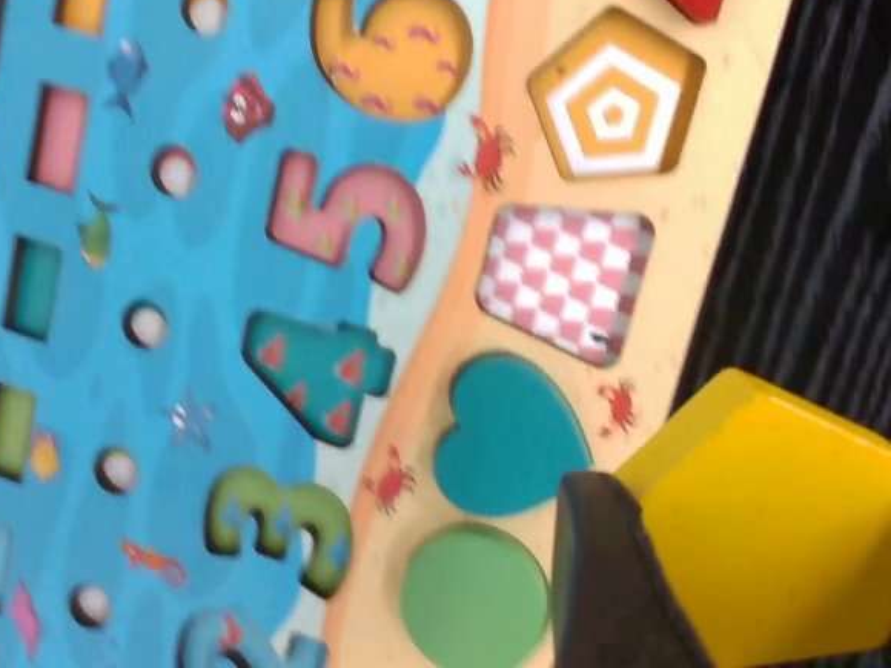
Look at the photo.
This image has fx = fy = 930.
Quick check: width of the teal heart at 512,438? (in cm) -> 3.7 cm
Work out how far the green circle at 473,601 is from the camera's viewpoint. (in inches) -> 8.7 in
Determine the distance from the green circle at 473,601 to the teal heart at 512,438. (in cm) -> 4.1 cm
